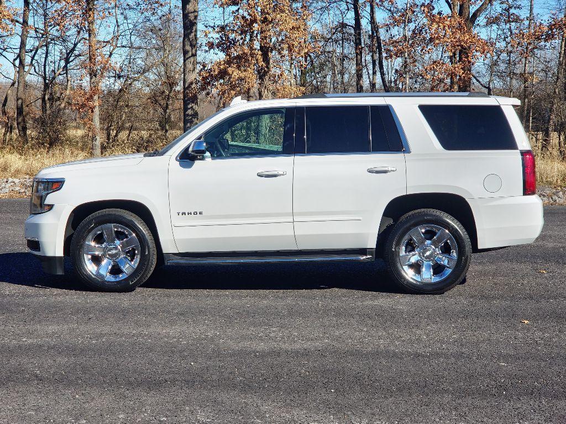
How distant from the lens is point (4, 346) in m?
5.05

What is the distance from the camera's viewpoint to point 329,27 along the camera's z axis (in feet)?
110

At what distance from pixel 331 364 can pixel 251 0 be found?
17058 mm

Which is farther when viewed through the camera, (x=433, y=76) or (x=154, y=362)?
(x=433, y=76)

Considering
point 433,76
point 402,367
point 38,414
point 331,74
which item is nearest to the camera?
point 38,414

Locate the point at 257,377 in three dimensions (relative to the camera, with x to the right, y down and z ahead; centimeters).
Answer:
(-17, 112, 434)

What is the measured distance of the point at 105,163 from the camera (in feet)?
22.4

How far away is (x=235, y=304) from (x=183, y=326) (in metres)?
0.88

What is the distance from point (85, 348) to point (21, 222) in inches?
317

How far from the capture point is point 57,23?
89.1 feet

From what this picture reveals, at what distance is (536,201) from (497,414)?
3.61m

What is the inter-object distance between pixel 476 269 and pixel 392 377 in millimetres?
4125

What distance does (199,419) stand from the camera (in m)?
3.65

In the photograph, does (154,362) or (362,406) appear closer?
(362,406)

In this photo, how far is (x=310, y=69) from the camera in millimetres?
34375

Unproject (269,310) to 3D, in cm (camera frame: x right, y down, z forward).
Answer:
(-13, 94, 617)

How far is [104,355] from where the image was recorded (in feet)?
15.8

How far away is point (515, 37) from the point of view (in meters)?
23.4

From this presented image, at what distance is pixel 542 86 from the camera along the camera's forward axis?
105ft

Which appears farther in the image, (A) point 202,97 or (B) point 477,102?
(A) point 202,97

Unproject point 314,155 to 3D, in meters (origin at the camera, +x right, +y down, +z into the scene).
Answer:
(0.33, -0.59, 6.74)

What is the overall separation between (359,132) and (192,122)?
16712 millimetres

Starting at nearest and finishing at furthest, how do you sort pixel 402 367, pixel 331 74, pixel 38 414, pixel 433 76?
1. pixel 38 414
2. pixel 402 367
3. pixel 433 76
4. pixel 331 74
